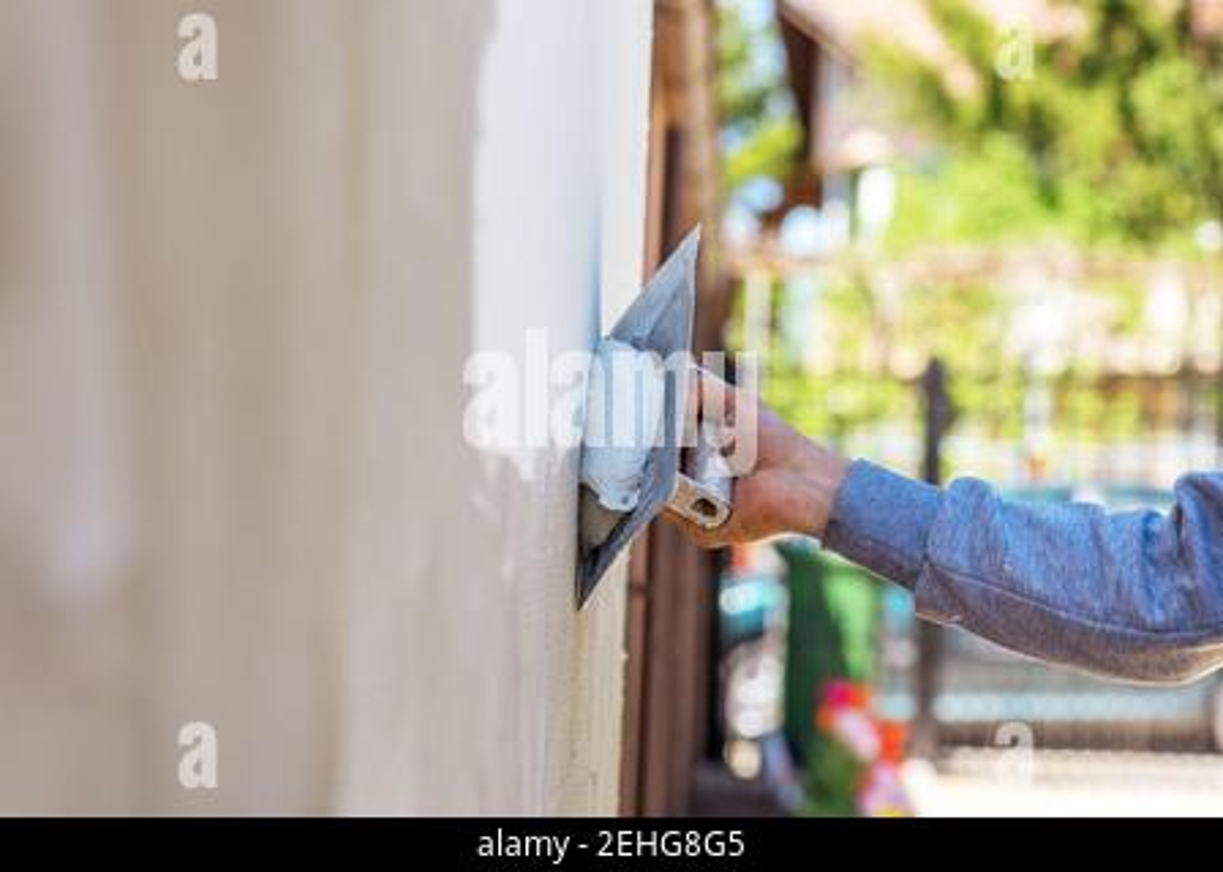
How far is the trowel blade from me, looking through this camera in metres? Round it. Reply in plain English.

It's about 1.7 m away.

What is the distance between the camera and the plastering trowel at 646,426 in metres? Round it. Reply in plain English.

Looks like 1.6 m.

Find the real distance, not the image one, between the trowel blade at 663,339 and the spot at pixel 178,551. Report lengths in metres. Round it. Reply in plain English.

That's roughly 0.6 m.

